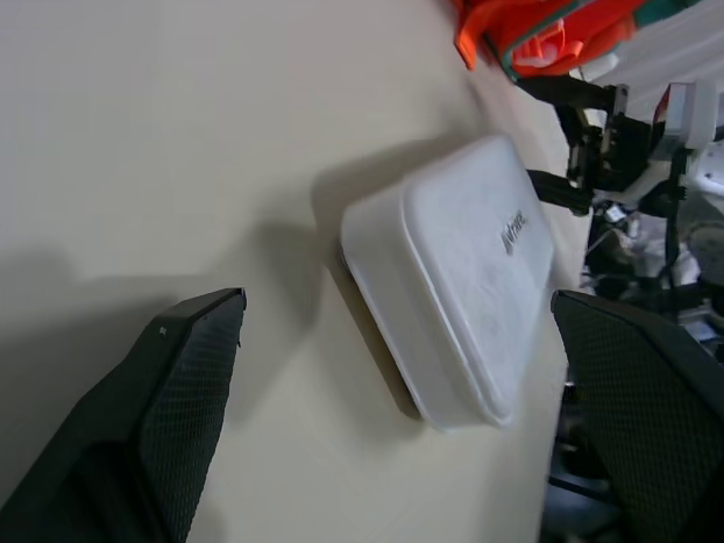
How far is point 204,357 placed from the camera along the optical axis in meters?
0.079

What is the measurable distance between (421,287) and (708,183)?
12.33 inches

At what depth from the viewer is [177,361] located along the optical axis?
0.225 ft

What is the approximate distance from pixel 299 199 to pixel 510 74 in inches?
12.68

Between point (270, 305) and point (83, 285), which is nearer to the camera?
point (83, 285)

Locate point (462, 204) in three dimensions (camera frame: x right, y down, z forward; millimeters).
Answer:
(34, -23, 155)

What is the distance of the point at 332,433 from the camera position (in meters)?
0.139

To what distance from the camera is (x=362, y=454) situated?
14.7cm

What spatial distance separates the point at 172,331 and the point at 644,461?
0.076 m

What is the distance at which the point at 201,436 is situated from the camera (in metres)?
0.078

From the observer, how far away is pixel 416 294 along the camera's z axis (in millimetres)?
131

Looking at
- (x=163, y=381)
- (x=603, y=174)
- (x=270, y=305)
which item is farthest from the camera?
(x=603, y=174)

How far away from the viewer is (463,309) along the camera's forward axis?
13.3 centimetres

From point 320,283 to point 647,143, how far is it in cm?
24.9

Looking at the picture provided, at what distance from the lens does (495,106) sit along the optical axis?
13.77 inches

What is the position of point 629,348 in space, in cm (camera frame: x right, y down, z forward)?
(4.4, 1.3, 7.4)

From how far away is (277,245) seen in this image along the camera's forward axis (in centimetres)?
13.8

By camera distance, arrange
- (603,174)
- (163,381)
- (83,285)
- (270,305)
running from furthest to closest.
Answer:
(603,174) > (270,305) > (83,285) > (163,381)

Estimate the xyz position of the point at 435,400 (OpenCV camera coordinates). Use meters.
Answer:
(0.023, 0.041, 0.145)

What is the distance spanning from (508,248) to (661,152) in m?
0.154

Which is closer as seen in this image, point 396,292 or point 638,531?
point 638,531

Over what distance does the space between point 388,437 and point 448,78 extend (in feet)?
0.757

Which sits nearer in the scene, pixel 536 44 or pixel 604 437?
pixel 604 437
